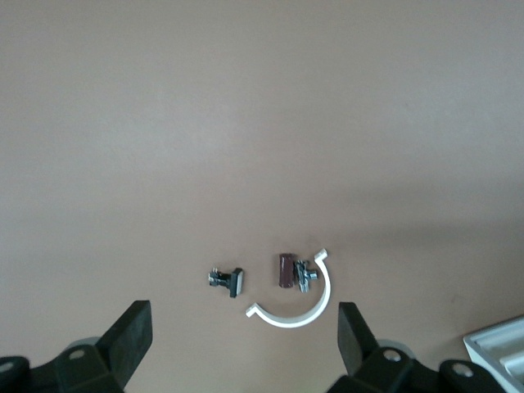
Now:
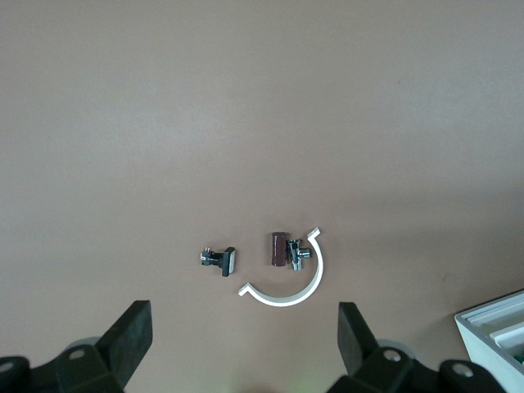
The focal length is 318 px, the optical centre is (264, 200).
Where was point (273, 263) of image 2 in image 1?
[280, 284]
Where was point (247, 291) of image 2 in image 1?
[255, 312]
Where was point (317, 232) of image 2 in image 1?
[324, 254]
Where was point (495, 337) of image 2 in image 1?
[505, 363]
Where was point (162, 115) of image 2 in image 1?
[170, 137]
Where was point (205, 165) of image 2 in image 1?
[213, 187]
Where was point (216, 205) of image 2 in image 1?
[223, 227]
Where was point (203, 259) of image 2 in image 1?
[211, 279]
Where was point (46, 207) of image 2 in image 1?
[56, 228]
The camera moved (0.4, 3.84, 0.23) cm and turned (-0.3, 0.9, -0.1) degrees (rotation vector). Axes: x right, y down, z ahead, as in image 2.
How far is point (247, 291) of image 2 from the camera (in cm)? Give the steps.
Same point in image 1: (255, 312)
Lens distortion: small
Without the rotation = (255, 312) rotated by (0.3, -0.9, 0.1) degrees = (250, 310)
Disparity in y = 310 - 291 = 19 px
Pixels from centre = 310 - 200 = 110 px
Depth = (focal length × move down - pixels from centre × move ahead) / disparity = (318 × 3.84 - 110 × 0.23) / 19 = (1221.12 - 25.3) / 19 = 1195.82 / 19 = 62.9 cm
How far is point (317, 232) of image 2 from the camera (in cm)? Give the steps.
Same point in image 1: (324, 254)
Lens distortion: small
Without the rotation = (324, 254) rotated by (0.3, -0.9, 0.1) degrees = (319, 252)
Disparity in y = 252 - 232 = 20 px
Pixels from centre = 252 - 200 = 52 px
Depth = (focal length × move down - pixels from centre × move ahead) / disparity = (318 × 3.84 - 52 × 0.23) / 20 = (1221.12 - 11.96) / 20 = 1209.16 / 20 = 60.5 cm
